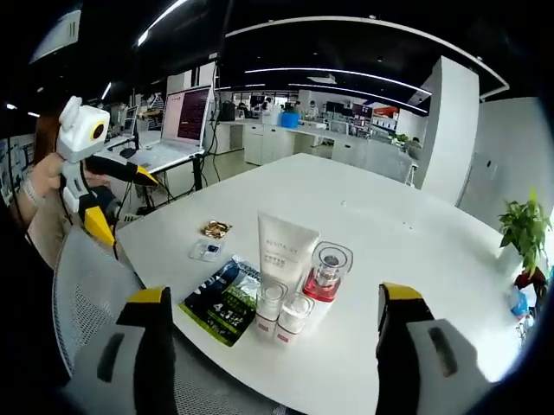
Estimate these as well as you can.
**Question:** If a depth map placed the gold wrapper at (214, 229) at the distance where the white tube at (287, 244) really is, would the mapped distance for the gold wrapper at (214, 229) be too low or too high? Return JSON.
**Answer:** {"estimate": "too low"}

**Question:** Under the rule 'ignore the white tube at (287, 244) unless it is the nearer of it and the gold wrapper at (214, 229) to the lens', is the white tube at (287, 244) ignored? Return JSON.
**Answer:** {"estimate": "no"}

